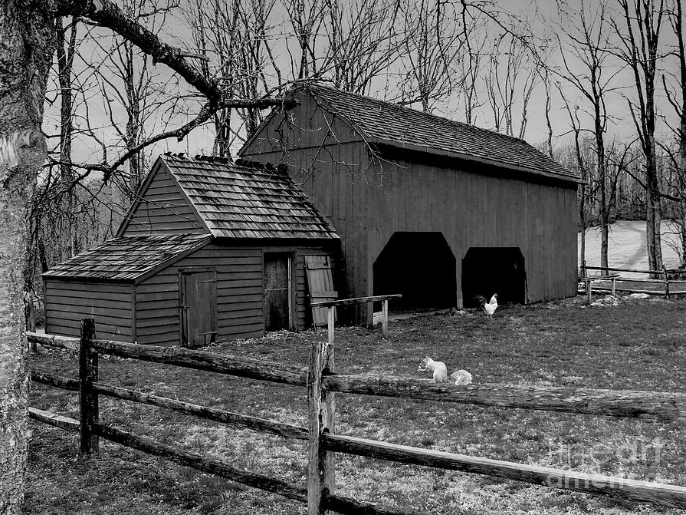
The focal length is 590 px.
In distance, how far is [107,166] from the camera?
5233 millimetres

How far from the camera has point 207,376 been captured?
1019 centimetres

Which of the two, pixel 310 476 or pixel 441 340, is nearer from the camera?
pixel 310 476

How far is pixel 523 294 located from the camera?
2149 cm

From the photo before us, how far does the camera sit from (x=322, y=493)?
3957mm

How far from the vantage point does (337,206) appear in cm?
1694

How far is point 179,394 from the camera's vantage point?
8.89m

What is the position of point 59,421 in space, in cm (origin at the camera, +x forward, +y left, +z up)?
(608, 294, -170)

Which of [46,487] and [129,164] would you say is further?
[129,164]

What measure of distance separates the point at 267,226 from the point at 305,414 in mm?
8328

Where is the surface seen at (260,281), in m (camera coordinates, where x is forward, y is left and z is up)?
(14.89, 2.10, -0.60)

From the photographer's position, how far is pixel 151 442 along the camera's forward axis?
202 inches

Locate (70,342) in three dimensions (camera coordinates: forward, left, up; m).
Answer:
(6.44, 2.99, -0.93)

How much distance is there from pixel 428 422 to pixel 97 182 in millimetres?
4835

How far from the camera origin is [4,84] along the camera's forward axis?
352cm

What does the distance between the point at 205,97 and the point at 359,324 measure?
1118cm

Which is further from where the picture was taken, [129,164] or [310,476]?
[129,164]

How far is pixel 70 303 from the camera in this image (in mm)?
14230

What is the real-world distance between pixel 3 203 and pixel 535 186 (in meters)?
20.7

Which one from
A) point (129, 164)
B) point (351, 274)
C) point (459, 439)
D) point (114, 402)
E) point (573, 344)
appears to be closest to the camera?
point (459, 439)

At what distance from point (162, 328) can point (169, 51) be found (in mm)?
9049

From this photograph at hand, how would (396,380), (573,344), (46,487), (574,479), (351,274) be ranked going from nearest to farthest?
1. (574,479)
2. (396,380)
3. (46,487)
4. (573,344)
5. (351,274)

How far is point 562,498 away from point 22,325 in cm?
437
